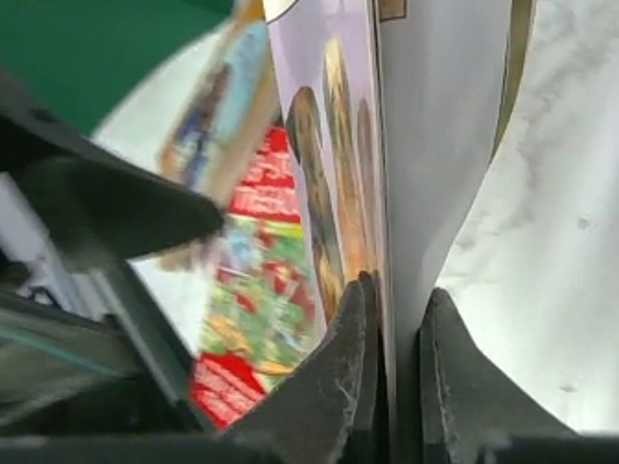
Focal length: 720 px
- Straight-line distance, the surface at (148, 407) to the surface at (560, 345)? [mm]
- Straight line: 364 mm.
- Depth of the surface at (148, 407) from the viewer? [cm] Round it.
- Roughly 57 cm.
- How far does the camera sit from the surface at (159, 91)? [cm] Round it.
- It's about 65 cm away.
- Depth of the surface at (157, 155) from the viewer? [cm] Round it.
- 63 cm from the camera.
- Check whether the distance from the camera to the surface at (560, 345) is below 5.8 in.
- No
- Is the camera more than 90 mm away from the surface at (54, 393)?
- Yes
